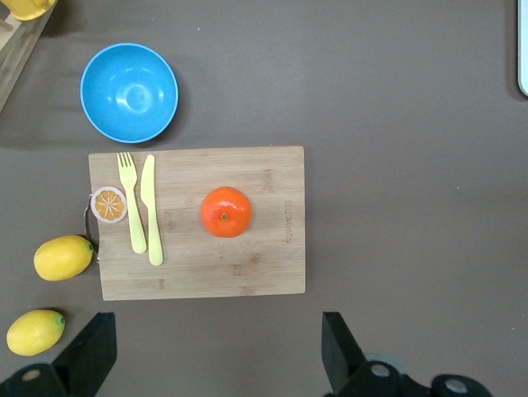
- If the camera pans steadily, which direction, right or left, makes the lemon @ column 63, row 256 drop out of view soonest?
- Right.
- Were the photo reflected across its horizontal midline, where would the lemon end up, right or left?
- Left.
